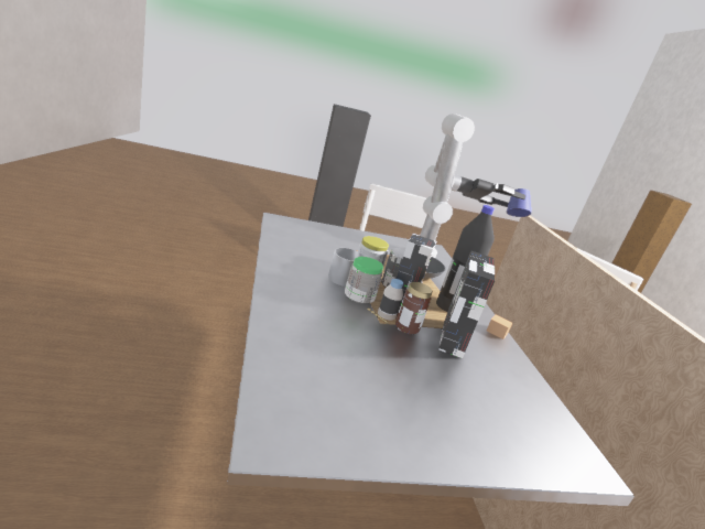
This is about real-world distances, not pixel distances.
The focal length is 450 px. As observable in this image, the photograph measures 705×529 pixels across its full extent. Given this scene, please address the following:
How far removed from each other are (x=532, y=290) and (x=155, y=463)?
1495 mm

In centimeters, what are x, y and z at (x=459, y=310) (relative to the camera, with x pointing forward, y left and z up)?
(104.4, -24.7, -10.5)

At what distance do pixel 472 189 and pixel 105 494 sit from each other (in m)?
1.588

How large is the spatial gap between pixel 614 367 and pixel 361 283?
741 mm

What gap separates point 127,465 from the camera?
1.583m

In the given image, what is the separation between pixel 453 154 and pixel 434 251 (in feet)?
1.134

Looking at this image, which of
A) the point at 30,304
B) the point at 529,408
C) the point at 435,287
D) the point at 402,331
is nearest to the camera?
the point at 529,408

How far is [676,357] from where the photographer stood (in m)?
1.081

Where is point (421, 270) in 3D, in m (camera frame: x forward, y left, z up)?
(1.145, -0.174, -0.015)

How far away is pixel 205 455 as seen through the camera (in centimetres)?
169.6

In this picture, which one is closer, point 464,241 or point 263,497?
point 464,241

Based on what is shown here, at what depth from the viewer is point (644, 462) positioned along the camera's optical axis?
1.117m

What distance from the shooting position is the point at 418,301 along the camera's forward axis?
108.0 cm

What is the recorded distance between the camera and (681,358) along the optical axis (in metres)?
1.069

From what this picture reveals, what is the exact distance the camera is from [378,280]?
1.190 metres

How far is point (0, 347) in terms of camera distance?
1929mm

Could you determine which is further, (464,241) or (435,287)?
(435,287)
